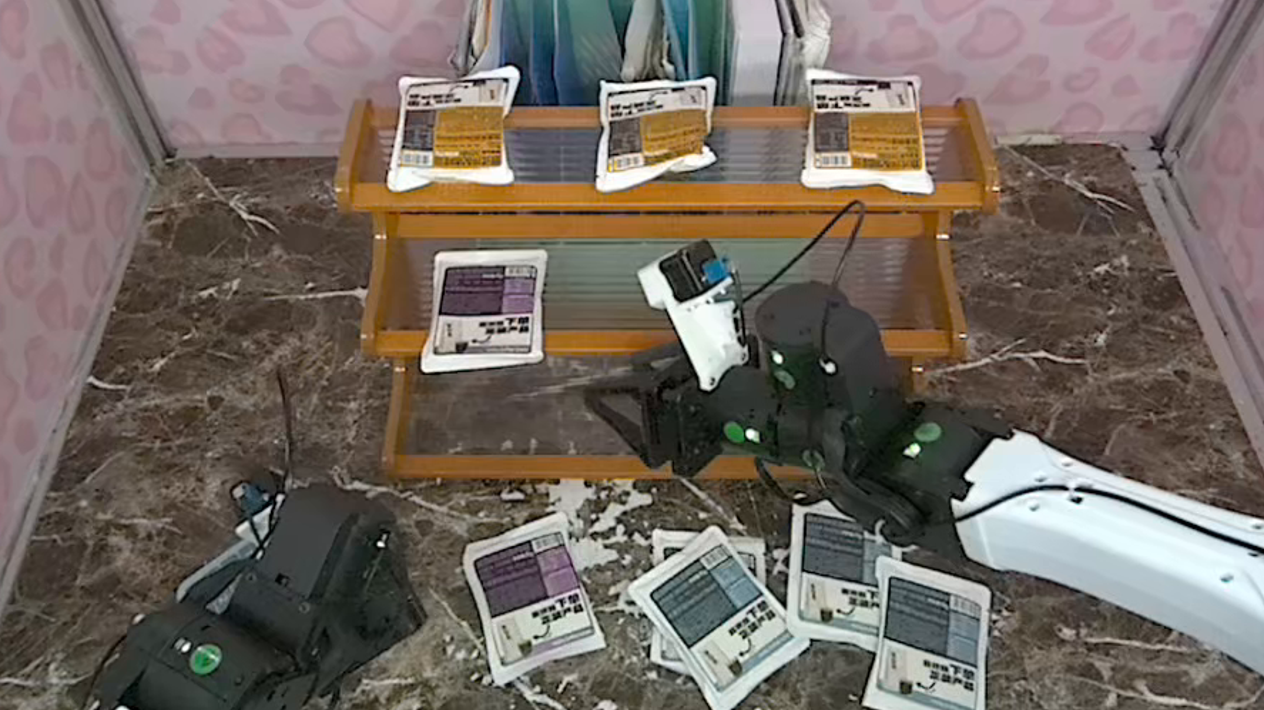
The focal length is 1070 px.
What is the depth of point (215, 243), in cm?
116.2
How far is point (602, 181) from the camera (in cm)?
78.9
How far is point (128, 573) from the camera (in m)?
0.921
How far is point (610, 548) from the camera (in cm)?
93.3
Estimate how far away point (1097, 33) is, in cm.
116.6
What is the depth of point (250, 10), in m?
1.135
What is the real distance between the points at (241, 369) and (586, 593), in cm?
41.4
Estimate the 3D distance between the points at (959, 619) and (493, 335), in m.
0.449
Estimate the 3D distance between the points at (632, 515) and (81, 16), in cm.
74.5
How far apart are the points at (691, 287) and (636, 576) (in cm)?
33.3
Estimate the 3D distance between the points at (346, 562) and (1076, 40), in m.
0.958
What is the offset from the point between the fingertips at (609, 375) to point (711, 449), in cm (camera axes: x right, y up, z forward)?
7.0, -4.2, -6.4
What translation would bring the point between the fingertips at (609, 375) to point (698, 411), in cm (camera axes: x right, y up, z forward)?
6.0, -1.3, -8.5
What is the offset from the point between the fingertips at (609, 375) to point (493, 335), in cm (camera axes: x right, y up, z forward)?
-9.4, 2.2, 7.8
